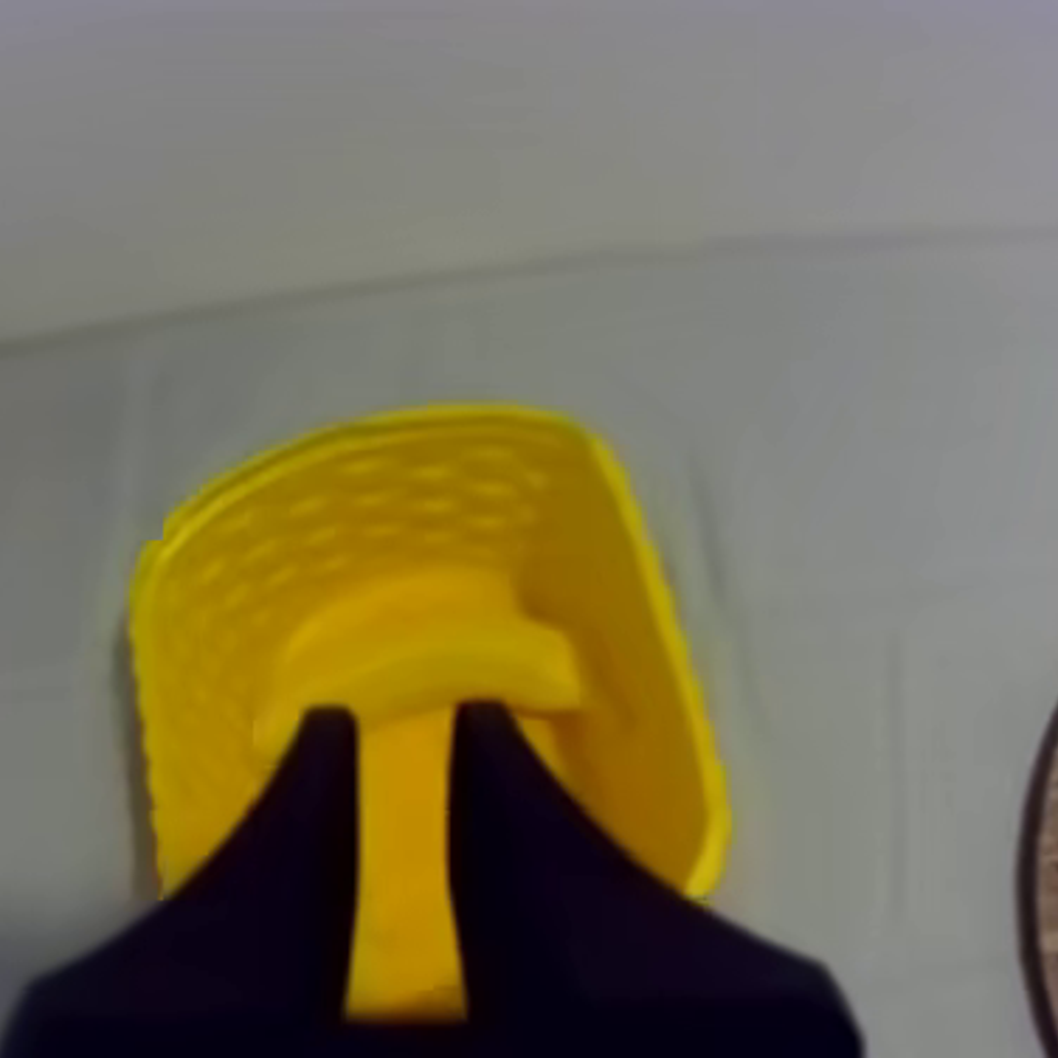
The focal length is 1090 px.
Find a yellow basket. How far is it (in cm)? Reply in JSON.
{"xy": [431, 519], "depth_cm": 47.9}
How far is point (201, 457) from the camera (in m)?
0.57
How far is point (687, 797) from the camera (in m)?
0.34
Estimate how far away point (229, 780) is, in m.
0.44
